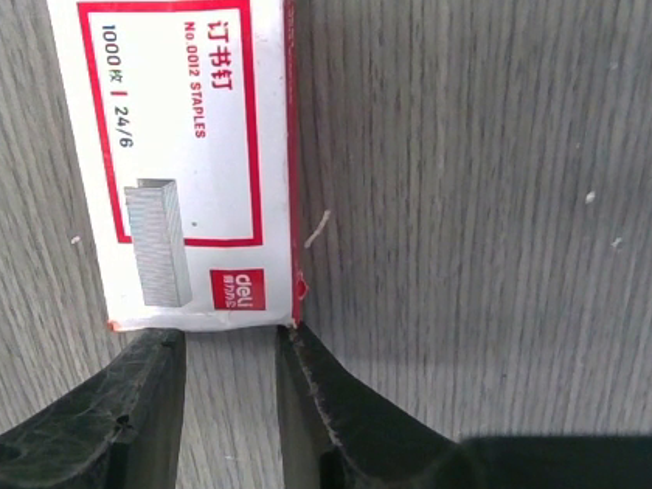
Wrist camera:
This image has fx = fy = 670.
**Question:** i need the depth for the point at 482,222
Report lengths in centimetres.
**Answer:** Somewhere near 13 cm.

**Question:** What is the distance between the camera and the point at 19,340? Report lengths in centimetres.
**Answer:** I'd estimate 15 cm.

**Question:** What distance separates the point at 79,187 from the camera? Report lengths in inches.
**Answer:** Its depth is about 5 in.

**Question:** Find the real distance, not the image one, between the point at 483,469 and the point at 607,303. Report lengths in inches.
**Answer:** About 5 in.

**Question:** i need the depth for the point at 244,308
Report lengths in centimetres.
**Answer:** The camera is 12 cm from the point at 244,308.

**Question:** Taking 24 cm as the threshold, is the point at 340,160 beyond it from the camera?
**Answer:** no

